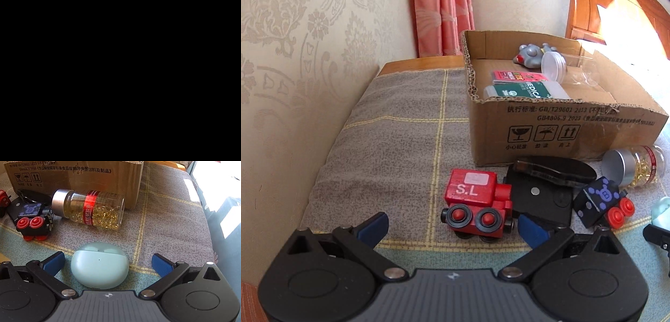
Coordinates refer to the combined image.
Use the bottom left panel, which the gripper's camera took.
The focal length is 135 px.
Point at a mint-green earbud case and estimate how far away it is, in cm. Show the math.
Pixel: (99, 265)
Opposite edges: (70, 261), (129, 269)
Span in the image = √((129 − 70)² + (269 − 261)²) = 60 px
Actual span ≈ 5.9 cm
Distance from the camera = focal length × actual span ÷ span in the image = 135 × 5.9 ÷ 60 = 13.3 cm
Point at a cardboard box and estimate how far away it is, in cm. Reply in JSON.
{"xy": [76, 175], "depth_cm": 17.5}
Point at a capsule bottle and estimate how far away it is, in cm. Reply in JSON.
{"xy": [91, 209], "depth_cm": 15.4}
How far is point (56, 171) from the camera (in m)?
0.18
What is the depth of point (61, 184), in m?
0.19
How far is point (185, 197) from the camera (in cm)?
24.2
